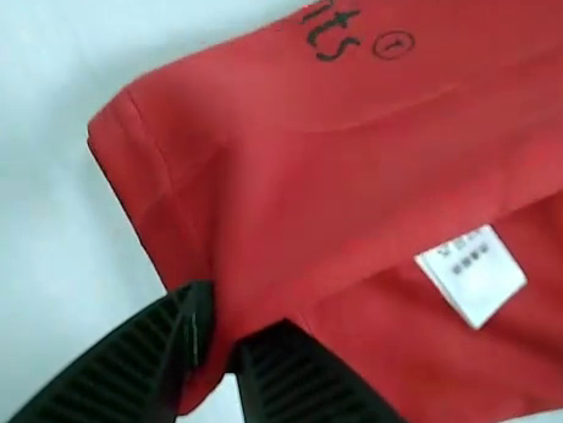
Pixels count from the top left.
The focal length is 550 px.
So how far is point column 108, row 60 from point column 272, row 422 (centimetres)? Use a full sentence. Measured in 3D, the distance from point column 108, row 60 to point column 272, row 422 is 14cm.
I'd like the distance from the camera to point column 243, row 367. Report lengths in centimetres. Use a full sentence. The depth of point column 243, row 367 is 11cm.
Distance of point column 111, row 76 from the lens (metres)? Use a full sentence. From where the picture was taken, point column 111, row 76 is about 0.19m away.
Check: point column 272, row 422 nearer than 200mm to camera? yes
